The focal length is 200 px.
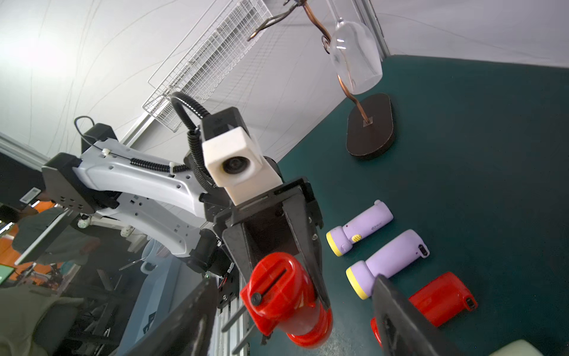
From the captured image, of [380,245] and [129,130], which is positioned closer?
[380,245]

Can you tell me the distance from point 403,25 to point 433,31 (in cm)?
8.6

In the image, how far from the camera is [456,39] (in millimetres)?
453

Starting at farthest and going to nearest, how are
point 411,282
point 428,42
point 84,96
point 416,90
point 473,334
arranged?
point 84,96 > point 428,42 > point 416,90 > point 411,282 > point 473,334

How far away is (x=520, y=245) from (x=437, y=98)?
29.1 cm

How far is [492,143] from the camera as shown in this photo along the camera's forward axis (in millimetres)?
289

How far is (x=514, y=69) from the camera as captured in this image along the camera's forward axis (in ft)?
1.09

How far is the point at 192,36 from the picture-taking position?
56.8 cm

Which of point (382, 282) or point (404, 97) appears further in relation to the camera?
point (404, 97)

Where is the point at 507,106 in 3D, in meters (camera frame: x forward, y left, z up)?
(0.306, -0.334, 0.097)

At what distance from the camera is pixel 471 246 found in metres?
0.24

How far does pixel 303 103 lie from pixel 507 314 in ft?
2.07

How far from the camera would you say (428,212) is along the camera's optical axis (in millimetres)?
299

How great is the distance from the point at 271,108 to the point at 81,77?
1.780ft

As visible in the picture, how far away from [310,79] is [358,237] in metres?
0.50

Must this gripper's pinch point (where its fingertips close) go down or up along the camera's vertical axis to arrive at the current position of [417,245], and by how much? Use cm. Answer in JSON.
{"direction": "down", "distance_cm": 3.4}

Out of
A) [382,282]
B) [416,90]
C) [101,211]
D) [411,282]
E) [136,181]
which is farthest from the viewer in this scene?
[416,90]

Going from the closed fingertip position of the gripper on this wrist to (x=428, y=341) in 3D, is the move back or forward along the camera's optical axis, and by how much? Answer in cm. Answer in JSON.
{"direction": "back", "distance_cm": 3.2}

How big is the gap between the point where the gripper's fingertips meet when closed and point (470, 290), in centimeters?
24.1

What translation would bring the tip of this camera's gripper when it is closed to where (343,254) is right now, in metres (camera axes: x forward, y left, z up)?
(0.245, -0.090, -0.077)

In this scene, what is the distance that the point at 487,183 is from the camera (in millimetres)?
263

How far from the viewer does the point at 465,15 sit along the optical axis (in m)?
0.40

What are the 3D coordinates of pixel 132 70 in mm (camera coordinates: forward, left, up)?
(586, 464, 283)

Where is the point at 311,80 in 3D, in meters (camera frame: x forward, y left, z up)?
(0.650, -0.069, 0.284)

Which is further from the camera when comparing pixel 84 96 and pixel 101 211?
pixel 84 96

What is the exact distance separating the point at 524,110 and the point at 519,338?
0.28 metres

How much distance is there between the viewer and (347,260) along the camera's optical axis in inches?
13.23
